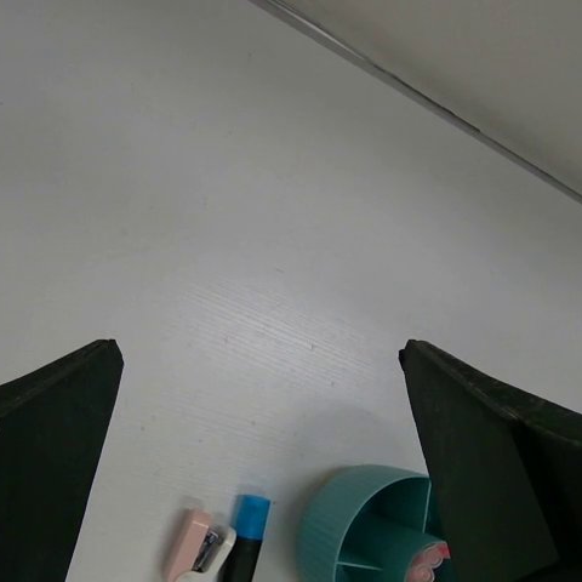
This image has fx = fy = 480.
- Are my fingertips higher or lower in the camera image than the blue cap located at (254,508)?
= higher
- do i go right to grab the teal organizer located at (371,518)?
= yes
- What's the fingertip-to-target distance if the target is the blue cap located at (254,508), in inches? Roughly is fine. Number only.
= 12
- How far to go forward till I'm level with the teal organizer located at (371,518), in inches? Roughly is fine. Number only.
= 1
